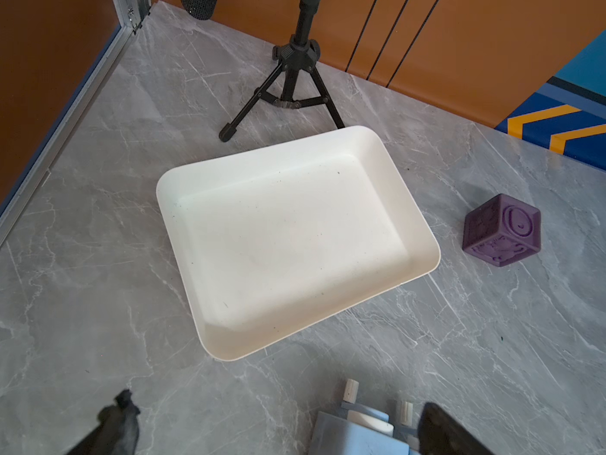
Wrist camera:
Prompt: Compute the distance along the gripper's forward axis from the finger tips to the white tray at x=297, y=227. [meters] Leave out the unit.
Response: 0.254

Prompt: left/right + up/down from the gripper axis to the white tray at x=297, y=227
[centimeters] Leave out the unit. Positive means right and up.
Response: [1.8, -3.8]

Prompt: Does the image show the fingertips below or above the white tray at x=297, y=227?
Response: below

